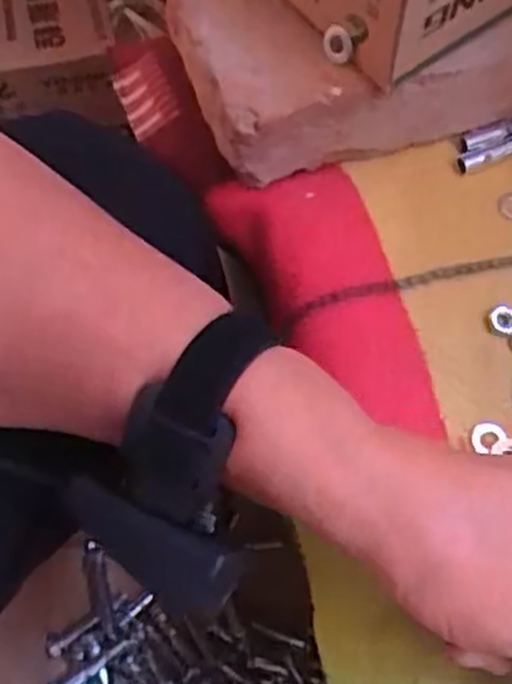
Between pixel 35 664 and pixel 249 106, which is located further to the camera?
pixel 35 664

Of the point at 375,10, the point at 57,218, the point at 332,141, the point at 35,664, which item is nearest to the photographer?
the point at 57,218

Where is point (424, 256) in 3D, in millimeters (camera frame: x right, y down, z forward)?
(83, -42, 389)

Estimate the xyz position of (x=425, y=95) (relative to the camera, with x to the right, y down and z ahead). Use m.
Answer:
(0.085, -0.123, 0.398)

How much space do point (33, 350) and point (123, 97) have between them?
252mm

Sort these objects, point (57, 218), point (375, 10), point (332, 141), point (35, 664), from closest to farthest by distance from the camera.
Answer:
point (57, 218)
point (375, 10)
point (332, 141)
point (35, 664)

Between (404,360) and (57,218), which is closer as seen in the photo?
(57,218)

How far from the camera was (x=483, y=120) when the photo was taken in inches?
16.72

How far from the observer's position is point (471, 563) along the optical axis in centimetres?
23.7

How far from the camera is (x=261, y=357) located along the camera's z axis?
0.268 m

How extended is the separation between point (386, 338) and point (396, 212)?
0.069m

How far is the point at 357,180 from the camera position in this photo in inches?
16.51

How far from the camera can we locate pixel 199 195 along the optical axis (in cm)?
43.3

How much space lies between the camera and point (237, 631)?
0.535m

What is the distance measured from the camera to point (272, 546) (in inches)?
22.46

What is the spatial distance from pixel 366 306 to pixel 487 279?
2.57 inches

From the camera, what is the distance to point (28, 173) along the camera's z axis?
311mm

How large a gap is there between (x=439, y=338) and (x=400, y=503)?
149mm

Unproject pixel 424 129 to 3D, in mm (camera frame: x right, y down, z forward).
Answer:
(89, -112, 421)

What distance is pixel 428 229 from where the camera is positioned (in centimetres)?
39.7

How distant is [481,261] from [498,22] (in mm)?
119

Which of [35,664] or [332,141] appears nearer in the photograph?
[332,141]

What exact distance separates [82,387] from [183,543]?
66 millimetres
